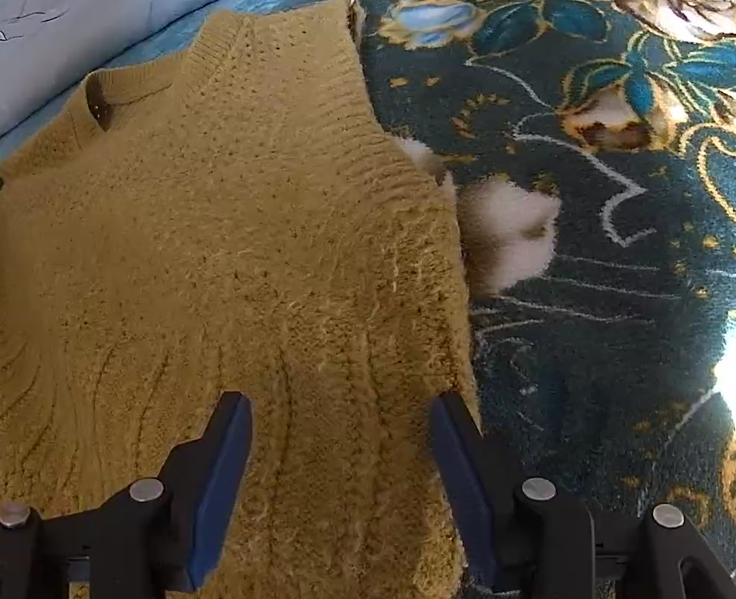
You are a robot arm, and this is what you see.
Input: Please tell me the depth of the point at [682, 141] as seen from the camera. Reply in plain English.
Output: Maybe 14.2 centimeters.
Input: Please tell me the depth of the teal floral blanket at [637, 146] as seen from the camera. Reply in plain English.
Output: Maybe 14.9 centimeters.
Input: Please tell me the depth of the point at [583, 462] as seen from the camera. Reply in plain English.
Output: Maybe 11.0 centimeters.
Input: Please tell me the depth of the point at [586, 183] as seen from the camera. Reply in plain English.
Output: Maybe 15.0 centimeters.
Input: Please tell me the depth of the point at [230, 271] as seen from the camera. Reply in plain English.
Output: Maybe 17.8 centimeters.
Input: Please tell me the depth of the point at [688, 446] as seen from the camera. Reply in plain English.
Output: Maybe 9.9 centimeters.
Input: how far away is the point at [688, 446] from the teal floral blanket at [637, 146]
Reply in plain English.
Output: Roughly 11.3 centimeters in a straight line.
